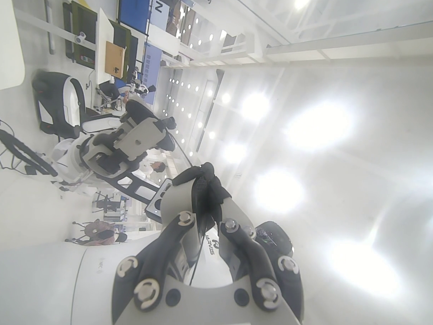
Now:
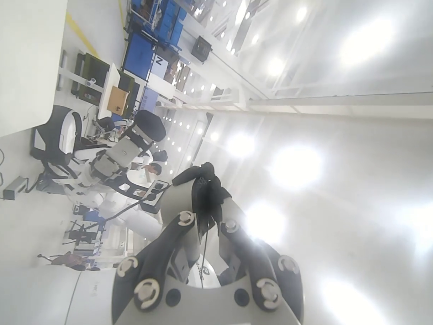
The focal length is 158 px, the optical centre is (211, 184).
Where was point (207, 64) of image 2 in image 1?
[216, 3]
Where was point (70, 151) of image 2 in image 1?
[78, 123]
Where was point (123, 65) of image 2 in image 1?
[118, 17]
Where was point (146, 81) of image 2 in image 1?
[146, 35]
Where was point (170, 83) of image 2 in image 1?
[174, 35]
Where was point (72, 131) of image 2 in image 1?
[74, 100]
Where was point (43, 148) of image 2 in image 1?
[50, 122]
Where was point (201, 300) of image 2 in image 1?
on the gripper
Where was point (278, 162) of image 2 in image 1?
[298, 123]
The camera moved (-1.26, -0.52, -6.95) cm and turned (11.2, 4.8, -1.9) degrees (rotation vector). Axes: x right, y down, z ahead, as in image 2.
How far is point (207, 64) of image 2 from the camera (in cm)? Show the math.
Same point in image 1: (216, 3)
Lens distortion: small
With the camera's turn undone = (216, 3) rotated by (-11.2, -4.8, 1.9) degrees = (208, 62)
Shift in y = 62 - 64 = -2 px, too small to triangulate
Estimated depth ≈ 360.7 cm
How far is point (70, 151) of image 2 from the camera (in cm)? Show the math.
Same point in image 1: (78, 123)
Lens distortion: small
With the camera's turn undone = (78, 123) rotated by (-11.2, -4.8, 1.9) degrees = (64, 149)
Shift in x = 64 - 70 = -6 px, too small to triangulate
Estimated depth ≈ 156.5 cm
